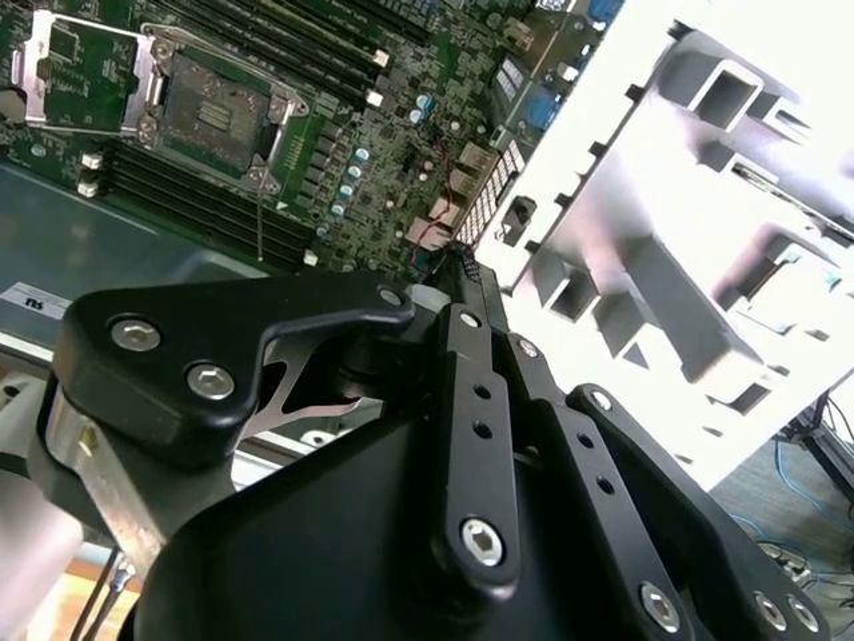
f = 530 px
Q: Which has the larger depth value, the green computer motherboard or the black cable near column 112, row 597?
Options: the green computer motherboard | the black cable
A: the black cable
